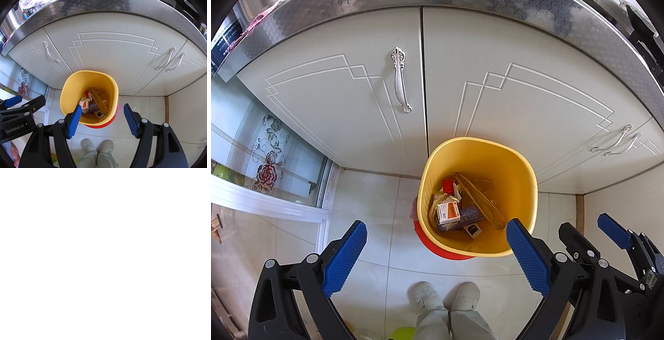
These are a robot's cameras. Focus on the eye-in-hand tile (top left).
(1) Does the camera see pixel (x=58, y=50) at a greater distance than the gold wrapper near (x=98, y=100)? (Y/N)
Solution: N.
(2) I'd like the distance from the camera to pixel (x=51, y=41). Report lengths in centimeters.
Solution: Pixel (x=51, y=41) sits about 19.3 centimeters away.
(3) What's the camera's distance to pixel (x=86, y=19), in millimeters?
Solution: I'd estimate 132 millimeters.
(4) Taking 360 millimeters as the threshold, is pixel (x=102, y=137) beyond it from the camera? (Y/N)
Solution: Y.
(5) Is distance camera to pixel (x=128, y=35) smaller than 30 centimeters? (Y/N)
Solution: Y.
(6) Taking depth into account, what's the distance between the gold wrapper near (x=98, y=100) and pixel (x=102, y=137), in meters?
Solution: About 0.464 meters apart.
